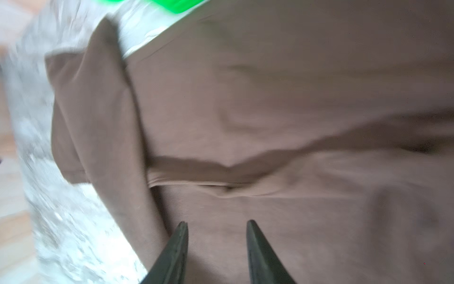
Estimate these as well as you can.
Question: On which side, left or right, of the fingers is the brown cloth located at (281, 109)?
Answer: Right

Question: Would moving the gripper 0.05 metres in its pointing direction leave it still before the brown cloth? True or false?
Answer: True

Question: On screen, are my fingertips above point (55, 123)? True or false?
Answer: False

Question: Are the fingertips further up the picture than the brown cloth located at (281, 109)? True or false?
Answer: False

